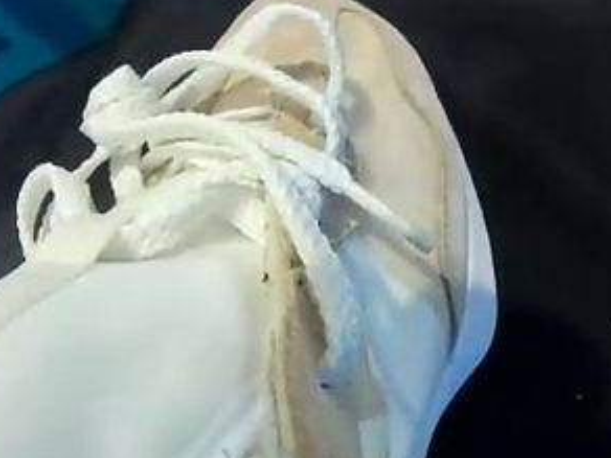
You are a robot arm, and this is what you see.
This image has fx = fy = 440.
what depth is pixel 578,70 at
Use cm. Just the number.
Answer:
18.3
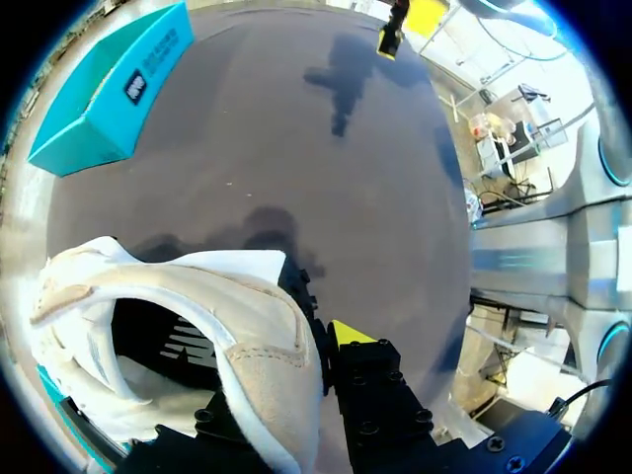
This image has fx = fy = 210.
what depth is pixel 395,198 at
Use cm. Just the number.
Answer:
31.6
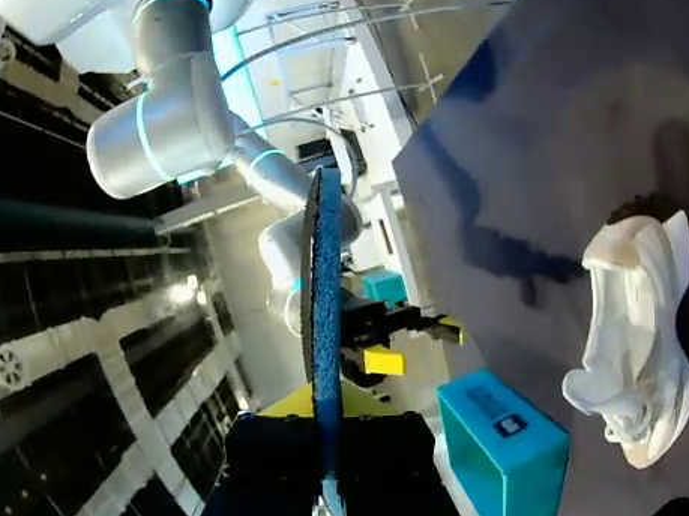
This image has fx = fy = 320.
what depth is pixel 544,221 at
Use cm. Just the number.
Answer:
38.9
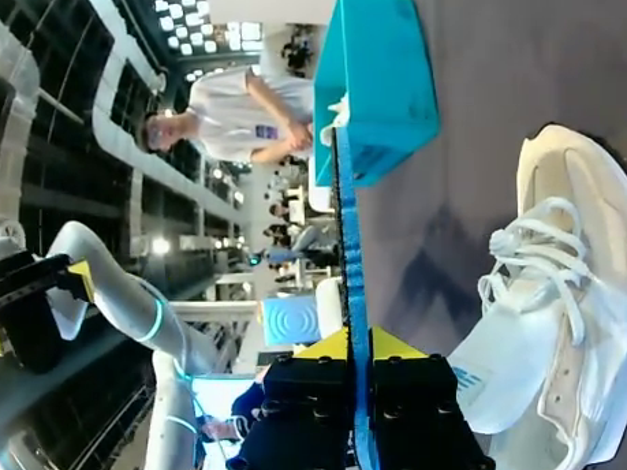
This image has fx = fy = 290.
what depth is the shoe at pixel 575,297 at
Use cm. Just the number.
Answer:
9.9
